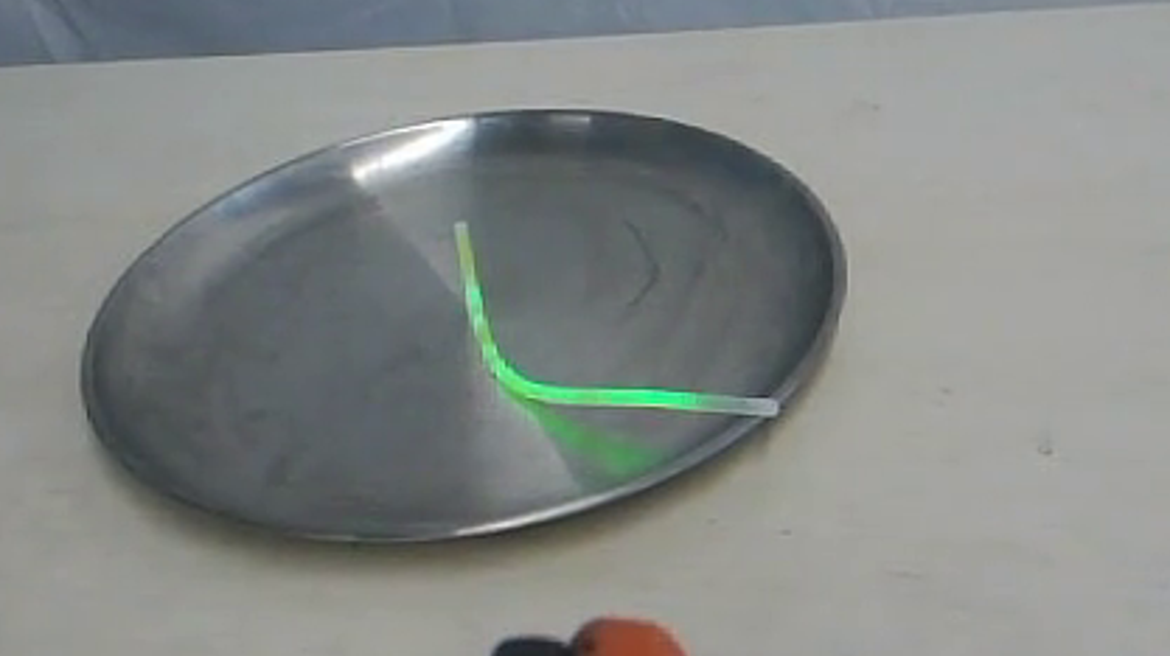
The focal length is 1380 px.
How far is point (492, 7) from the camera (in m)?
0.796
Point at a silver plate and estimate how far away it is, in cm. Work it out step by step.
Position in the image: (281, 368)
Endpoints: (85, 402), (839, 251)
Apparent size = sqrt((839 - 85)^2 + (402 - 251)^2) = 769 px
Physical size: about 25.0 cm
Distance = focal length * physical size / apparent size = 1380 * 25.0 / 769 = 44.9 cm
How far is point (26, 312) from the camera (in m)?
0.524
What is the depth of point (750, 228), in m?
0.493
